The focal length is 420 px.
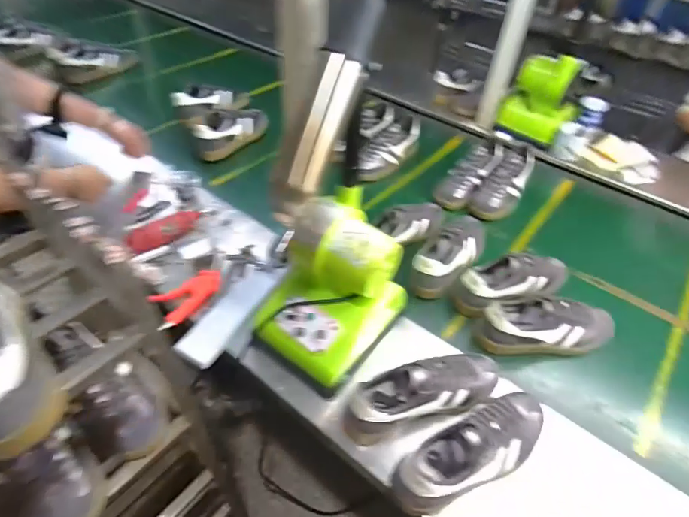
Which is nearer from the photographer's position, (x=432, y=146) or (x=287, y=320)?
(x=287, y=320)

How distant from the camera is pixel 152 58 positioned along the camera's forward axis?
6.328 feet

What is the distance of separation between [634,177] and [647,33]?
0.903 metres

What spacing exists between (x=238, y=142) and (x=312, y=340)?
0.718 metres

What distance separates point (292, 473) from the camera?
119.9 centimetres

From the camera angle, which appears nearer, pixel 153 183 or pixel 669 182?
pixel 153 183

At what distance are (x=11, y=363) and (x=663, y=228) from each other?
1.637m

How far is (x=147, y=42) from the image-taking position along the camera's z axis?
1.893 meters

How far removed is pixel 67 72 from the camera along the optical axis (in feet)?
4.838

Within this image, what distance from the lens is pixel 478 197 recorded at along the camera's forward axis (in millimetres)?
1067

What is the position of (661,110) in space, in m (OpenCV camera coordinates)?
(1.401, -0.657, 1.866)

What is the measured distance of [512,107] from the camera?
1.287 meters

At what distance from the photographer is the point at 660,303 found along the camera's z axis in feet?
4.538

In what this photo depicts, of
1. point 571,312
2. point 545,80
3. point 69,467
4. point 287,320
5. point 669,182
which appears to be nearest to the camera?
point 69,467

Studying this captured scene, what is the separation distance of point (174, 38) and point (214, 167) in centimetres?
113.7

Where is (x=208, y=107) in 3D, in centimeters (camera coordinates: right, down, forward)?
(-38.9, -43.2, 121.0)

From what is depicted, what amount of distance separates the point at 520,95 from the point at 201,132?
36.94 inches

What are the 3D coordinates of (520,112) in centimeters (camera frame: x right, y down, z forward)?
(53.0, -44.1, 127.3)

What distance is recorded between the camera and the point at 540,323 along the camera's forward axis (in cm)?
74.8

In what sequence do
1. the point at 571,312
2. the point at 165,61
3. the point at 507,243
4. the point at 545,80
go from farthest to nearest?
the point at 165,61
the point at 545,80
the point at 507,243
the point at 571,312

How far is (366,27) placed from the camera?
0.476m

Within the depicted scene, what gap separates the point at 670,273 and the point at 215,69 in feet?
6.639

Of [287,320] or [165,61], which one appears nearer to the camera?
[287,320]
